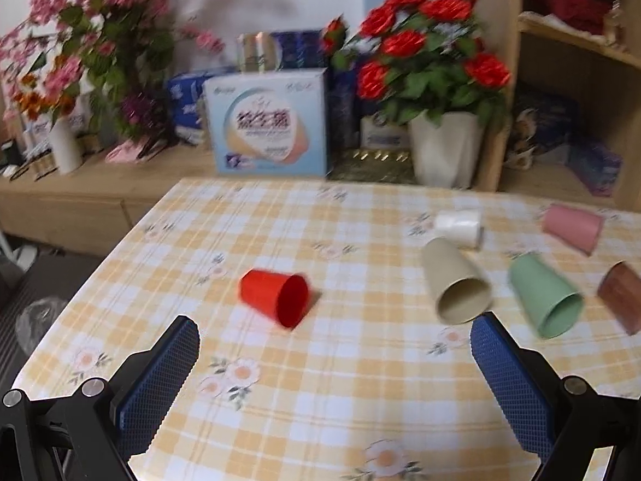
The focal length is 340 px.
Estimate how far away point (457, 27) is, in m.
0.454
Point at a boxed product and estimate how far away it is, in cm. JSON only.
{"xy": [267, 121], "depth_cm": 71.6}
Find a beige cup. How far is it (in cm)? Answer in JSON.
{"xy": [461, 294], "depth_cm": 40.0}
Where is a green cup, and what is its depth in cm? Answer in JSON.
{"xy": [552, 304], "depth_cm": 31.1}
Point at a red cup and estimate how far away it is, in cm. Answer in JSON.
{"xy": [279, 296], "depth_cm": 34.7}
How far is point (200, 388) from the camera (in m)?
0.303
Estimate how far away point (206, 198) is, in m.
0.643
